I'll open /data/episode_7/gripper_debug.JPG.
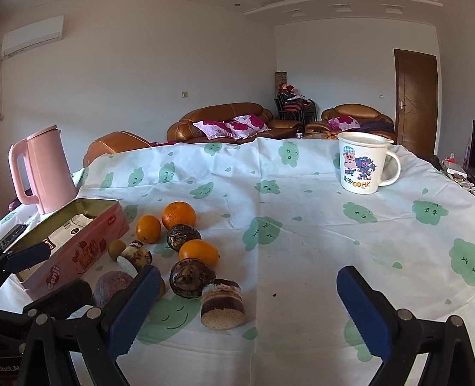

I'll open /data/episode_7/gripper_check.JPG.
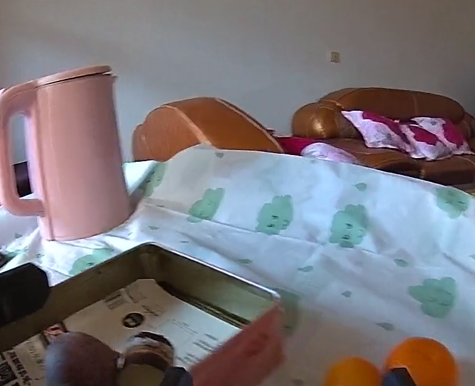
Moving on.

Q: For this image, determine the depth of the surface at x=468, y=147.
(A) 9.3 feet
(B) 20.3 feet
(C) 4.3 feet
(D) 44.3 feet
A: A
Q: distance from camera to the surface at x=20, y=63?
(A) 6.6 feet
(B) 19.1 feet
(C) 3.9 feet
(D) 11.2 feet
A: A
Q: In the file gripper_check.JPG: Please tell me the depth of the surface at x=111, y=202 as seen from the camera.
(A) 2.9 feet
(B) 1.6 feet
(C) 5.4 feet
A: B
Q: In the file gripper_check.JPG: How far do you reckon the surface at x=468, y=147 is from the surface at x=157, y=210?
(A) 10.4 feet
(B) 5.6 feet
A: A
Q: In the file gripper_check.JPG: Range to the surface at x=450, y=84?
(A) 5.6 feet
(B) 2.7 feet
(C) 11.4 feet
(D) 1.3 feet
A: C
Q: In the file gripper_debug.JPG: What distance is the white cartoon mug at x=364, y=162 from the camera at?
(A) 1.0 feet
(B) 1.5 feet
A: A
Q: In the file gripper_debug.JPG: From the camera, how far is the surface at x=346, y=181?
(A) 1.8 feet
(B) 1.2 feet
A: B
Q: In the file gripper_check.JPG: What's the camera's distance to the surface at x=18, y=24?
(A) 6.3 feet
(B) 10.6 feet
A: A
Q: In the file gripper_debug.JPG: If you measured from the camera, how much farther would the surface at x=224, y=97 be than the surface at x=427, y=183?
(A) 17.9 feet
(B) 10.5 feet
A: B
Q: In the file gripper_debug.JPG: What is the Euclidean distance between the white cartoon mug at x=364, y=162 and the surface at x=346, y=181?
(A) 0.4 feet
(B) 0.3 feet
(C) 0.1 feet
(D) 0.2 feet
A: D
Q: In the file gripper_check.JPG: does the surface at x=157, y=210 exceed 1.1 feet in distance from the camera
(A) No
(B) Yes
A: B
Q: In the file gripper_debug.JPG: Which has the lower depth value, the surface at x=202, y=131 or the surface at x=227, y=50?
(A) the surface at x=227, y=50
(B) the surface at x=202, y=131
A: B
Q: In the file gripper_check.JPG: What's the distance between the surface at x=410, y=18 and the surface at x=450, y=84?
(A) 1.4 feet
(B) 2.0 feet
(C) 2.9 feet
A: C
